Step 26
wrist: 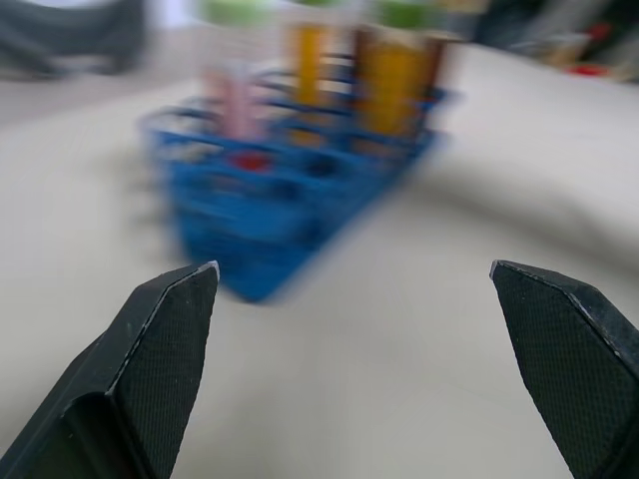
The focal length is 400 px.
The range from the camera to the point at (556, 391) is 76 millimetres.
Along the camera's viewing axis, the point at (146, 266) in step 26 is 220 millimetres out.
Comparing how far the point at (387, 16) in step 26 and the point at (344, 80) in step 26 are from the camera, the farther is the point at (344, 80) in step 26.
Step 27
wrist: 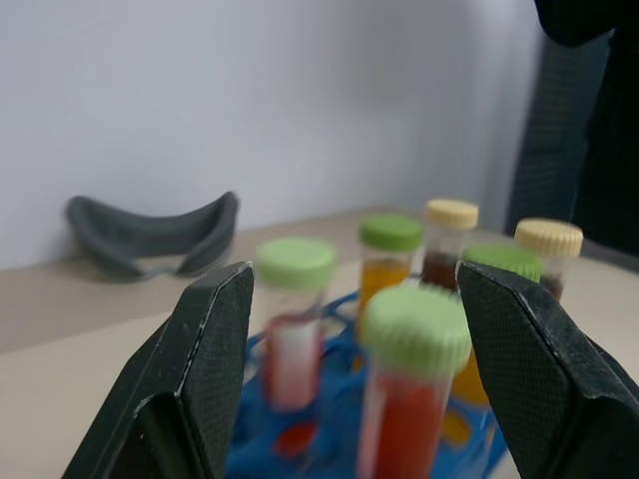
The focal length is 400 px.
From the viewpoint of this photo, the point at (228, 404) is 77 millimetres away.
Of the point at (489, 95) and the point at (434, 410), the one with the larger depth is the point at (489, 95).
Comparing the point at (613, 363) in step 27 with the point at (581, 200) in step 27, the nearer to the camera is the point at (613, 363) in step 27.
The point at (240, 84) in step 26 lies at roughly 223 millimetres from the camera.
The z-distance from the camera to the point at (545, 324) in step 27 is 67 millimetres.
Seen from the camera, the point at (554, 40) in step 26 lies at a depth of 870 millimetres.
